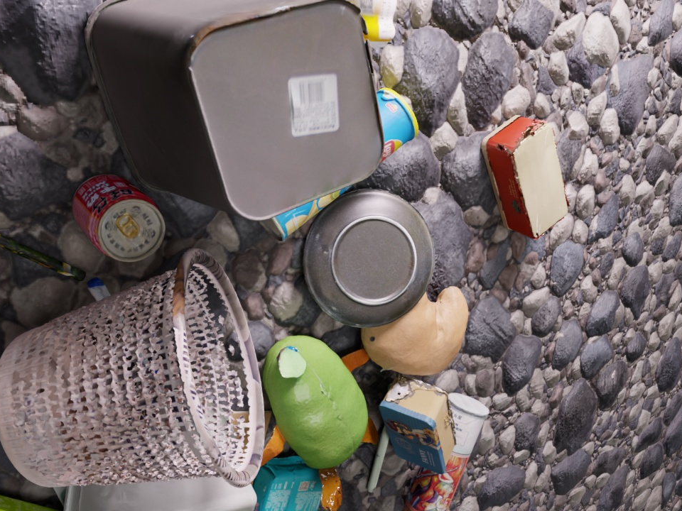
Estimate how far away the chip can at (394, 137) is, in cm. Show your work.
Opposite edges: (405, 100), (279, 240)
True size across the view ≈ 21.7 cm
Apparent size = √((405 − 279)² + (240 − 100)²) = 188 px
Focal length ≈ 650 px
Depth = focal length × true size / apparent size = 650 × 21.7 / 188 = 75.0 cm
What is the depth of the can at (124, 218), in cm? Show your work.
Opposite edges: (83, 181), (155, 252)
True size across the view ≈ 9.6 cm
Apparent size = √((155 − 83)² + (252 − 181)²) = 101 px
Depth = focal length × true size / apparent size = 650 × 9.6 / 101 = 61.8 cm
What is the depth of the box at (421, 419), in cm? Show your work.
Opposite edges: (417, 379), (417, 465)
True size across the view ≈ 12.7 cm
Apparent size = 465 − 379 = 86 px
Depth = focal length × true size / apparent size = 650 × 12.7 / 86 = 96.0 cm
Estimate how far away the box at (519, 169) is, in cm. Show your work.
Opposite edges: (511, 118), (544, 233)
True size across the view ≈ 17.4 cm
Apparent size = √((544 − 511)² + (233 − 118)²) = 120 px
Depth = focal length × true size / apparent size = 650 × 17.4 / 120 = 94.2 cm
